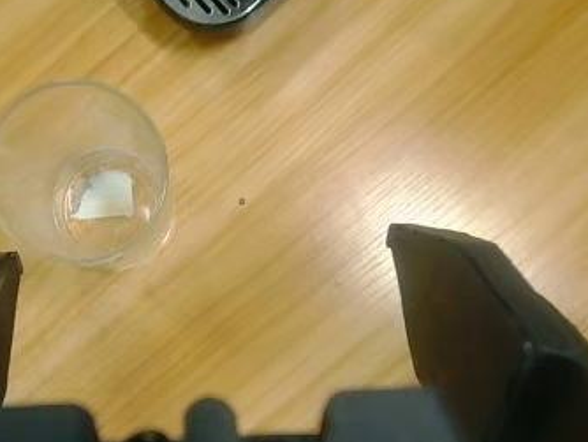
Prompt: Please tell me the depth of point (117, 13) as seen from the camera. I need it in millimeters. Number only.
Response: 287

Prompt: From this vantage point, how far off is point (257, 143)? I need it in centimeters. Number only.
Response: 28.9

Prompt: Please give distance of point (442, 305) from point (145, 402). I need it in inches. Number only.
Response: 7.9

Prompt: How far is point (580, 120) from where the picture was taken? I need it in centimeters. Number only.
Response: 31.6

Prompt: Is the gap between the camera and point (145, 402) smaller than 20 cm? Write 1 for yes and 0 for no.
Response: 0

